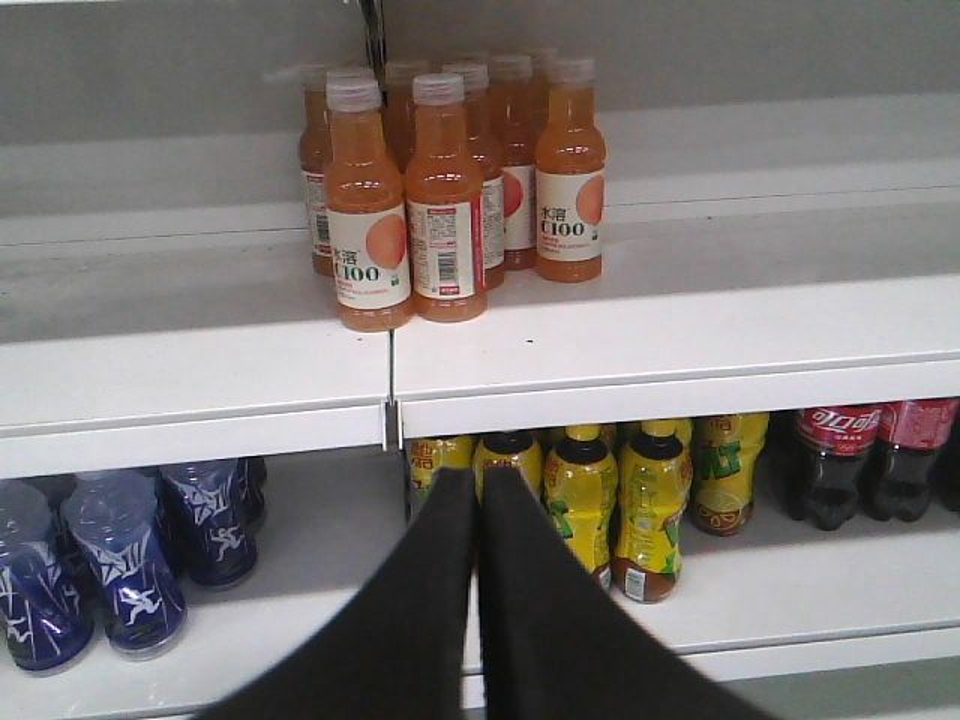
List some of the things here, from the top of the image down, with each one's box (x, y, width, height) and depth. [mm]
orange juice bottle: [524, 48, 34, 92], 683 mm
orange juice bottle: [489, 54, 47, 216], 661 mm
orange juice bottle: [536, 58, 70, 224], 651 mm
orange juice bottle: [384, 60, 45, 112], 636 mm
orange juice bottle: [442, 62, 62, 228], 628 mm
orange juice bottle: [298, 64, 35, 212], 676 mm
orange juice bottle: [405, 74, 83, 247], 579 mm
orange juice bottle: [326, 78, 88, 254], 576 mm
cola bottle: [861, 399, 99, 123], 784 mm
cola bottle: [788, 404, 92, 127], 760 mm
yellow bottle: [693, 412, 77, 124], 752 mm
yellow bottle: [618, 417, 76, 77], 684 mm
yellow bottle: [612, 420, 75, 183], 668 mm
cola bottle: [933, 420, 27, 92], 821 mm
yellow bottle: [543, 424, 73, 164], 662 mm
yellow bottle: [472, 430, 71, 70], 680 mm
yellow bottle: [406, 435, 68, 83], 711 mm
dark blue can: [160, 459, 98, 129], 753 mm
dark blue can: [63, 471, 125, 187], 633 mm
dark blue can: [0, 480, 93, 192], 662 mm

